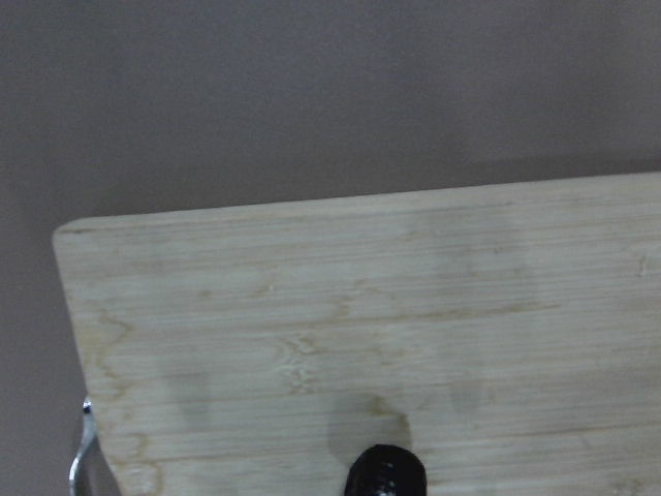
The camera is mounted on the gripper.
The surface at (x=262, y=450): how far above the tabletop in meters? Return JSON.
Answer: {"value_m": 0.019}
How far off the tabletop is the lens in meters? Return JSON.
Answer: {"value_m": 0.164}
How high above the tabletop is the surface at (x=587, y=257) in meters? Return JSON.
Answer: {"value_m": 0.017}
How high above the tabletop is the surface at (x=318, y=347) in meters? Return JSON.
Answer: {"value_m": 0.018}
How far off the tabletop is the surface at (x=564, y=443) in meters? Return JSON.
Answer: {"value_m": 0.019}
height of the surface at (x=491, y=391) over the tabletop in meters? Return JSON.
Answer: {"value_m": 0.018}
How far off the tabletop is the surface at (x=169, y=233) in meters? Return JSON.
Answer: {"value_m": 0.017}
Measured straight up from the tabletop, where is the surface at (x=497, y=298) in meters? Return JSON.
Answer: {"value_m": 0.018}
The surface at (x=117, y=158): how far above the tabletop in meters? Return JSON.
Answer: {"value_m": 0.000}
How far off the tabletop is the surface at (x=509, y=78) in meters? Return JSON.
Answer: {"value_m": 0.000}
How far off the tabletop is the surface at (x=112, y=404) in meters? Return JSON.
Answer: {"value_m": 0.018}
